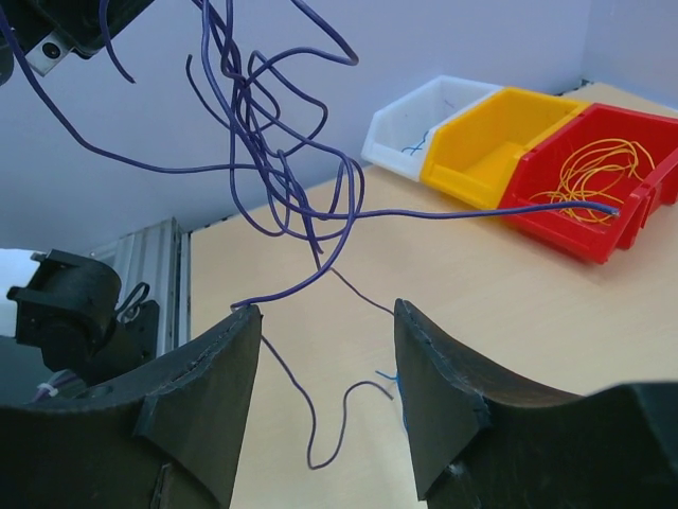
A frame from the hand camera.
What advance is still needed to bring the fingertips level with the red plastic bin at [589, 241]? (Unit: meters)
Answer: about 0.180 m
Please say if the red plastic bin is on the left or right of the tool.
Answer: right
